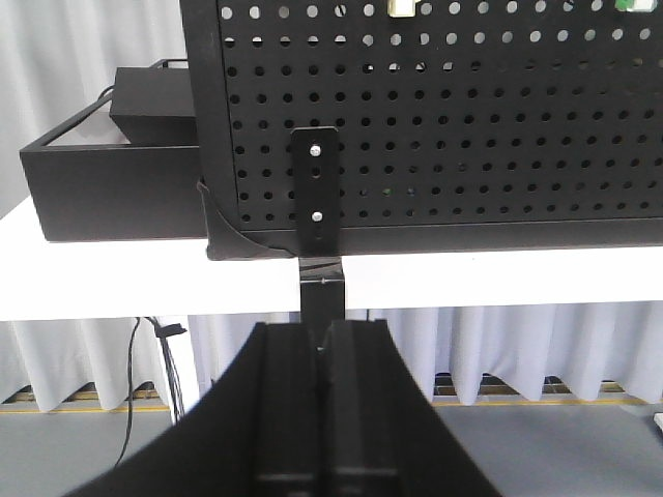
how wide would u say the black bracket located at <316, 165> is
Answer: approximately 0.028 m
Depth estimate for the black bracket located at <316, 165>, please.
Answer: approximately 0.327 m
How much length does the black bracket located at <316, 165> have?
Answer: approximately 0.138 m
